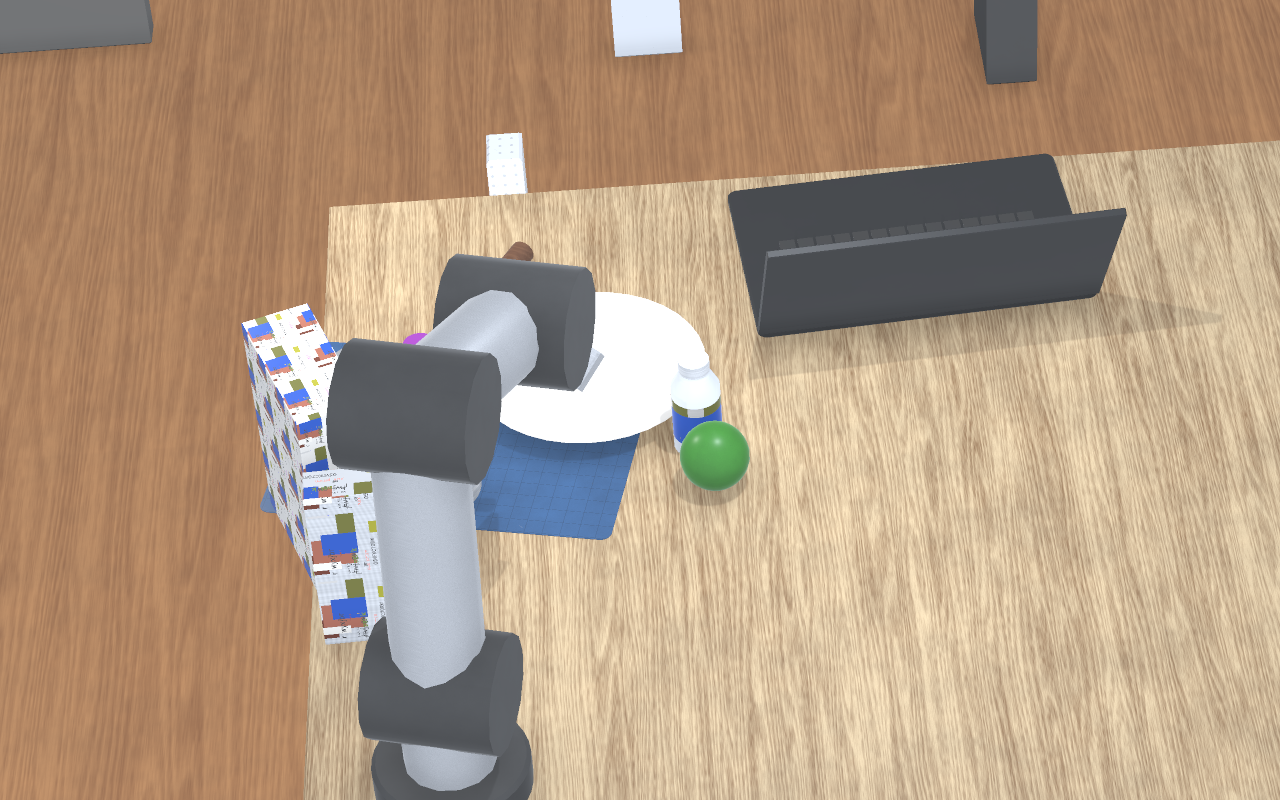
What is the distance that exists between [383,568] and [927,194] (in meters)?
0.99

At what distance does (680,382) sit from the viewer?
140.68 inches

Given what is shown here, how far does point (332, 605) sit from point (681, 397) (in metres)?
0.40

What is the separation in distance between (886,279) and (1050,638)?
43.1 cm

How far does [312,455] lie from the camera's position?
3.38 meters

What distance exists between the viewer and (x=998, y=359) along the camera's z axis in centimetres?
370.4

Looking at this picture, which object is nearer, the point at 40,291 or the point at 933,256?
the point at 933,256

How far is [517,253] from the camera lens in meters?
3.84

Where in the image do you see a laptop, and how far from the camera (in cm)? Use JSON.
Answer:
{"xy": [922, 258], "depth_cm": 359.9}

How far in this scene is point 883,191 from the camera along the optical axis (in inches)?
153.64

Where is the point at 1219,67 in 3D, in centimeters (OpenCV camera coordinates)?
(84.9, -48.7, 550.6)

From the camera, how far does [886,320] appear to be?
12.312 ft

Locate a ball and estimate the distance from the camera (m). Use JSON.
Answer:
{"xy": [714, 455], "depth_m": 3.536}

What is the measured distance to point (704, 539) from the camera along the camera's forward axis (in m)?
3.53

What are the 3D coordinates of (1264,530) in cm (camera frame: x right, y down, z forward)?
(58.1, 12.1, 349.3)

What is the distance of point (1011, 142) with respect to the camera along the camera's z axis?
5.40 m

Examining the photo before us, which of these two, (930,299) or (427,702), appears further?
(930,299)

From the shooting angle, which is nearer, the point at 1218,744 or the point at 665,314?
the point at 1218,744

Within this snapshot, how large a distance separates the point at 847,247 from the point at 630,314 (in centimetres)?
30.5
